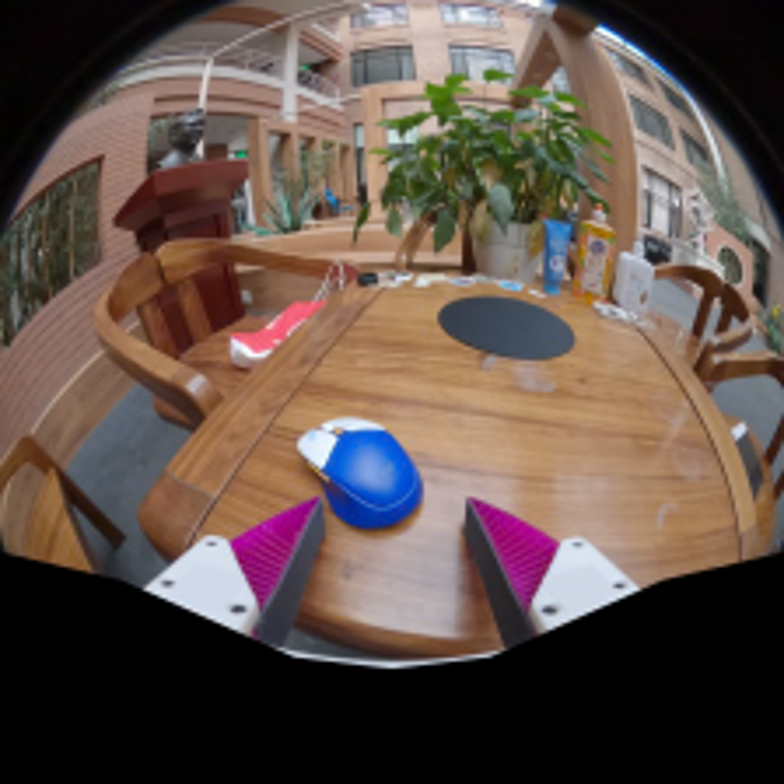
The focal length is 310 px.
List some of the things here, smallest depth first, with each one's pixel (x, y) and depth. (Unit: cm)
1. blue and white mouse: [369, 477]; 19.0 cm
2. black round mat: [526, 330]; 41.3 cm
3. orange bottle: [596, 243]; 45.3 cm
4. white bottle: [635, 278]; 45.7 cm
5. blue tube: [558, 232]; 48.3 cm
6. red and white bag: [246, 348]; 62.0 cm
7. wooden podium: [194, 201]; 101.1 cm
8. wooden chair: [183, 337]; 140.0 cm

